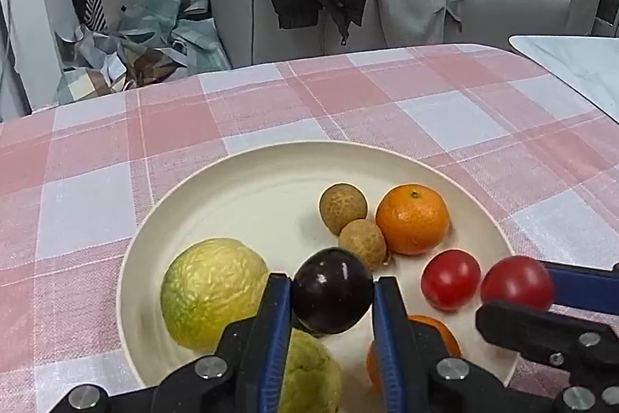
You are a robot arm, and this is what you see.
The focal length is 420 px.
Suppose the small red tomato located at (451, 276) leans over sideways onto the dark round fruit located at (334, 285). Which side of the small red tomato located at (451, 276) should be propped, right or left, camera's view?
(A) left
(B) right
A
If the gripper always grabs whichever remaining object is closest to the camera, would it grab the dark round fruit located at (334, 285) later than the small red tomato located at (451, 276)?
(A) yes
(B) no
B
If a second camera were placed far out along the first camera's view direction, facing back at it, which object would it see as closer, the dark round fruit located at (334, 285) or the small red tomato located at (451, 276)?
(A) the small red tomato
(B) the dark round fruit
A
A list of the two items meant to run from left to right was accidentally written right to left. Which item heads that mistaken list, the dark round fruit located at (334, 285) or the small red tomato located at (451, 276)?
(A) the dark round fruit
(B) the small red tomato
B
